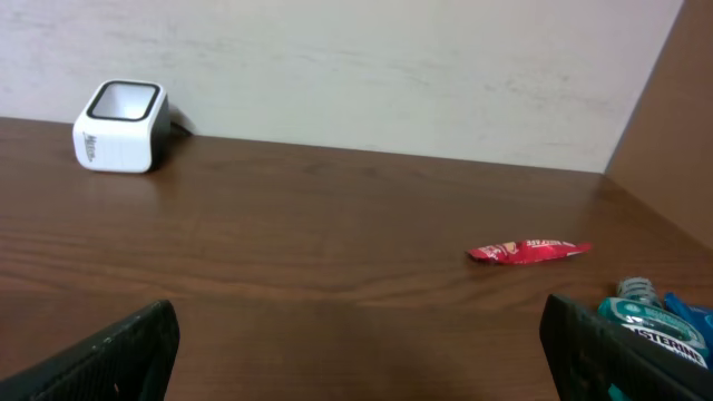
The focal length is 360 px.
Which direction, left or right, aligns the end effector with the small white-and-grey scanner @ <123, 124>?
Left.
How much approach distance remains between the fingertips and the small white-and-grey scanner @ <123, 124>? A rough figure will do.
0.34 m.
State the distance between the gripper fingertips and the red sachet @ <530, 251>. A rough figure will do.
0.38 m.
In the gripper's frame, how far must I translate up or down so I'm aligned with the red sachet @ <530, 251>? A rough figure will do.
Down 0.15 m.
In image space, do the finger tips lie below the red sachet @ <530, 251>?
Yes.
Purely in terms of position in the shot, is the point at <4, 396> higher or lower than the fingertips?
Lower.
